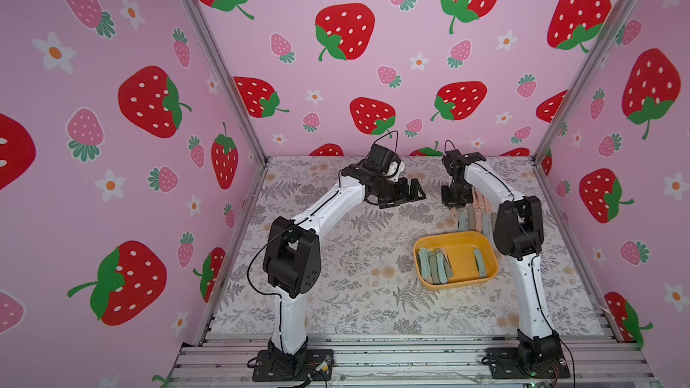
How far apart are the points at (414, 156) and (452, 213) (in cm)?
33.7
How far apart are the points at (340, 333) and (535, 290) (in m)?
0.52
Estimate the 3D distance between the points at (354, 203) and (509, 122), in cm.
80.2
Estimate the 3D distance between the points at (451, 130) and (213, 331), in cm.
104.3
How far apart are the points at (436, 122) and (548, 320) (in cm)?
75.2
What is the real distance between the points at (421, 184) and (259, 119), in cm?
68.2
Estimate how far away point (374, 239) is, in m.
0.99
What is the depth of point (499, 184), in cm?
70.2
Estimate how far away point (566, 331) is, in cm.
80.6
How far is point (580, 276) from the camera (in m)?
0.93
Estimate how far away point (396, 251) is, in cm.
96.5
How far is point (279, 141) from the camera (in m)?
1.20
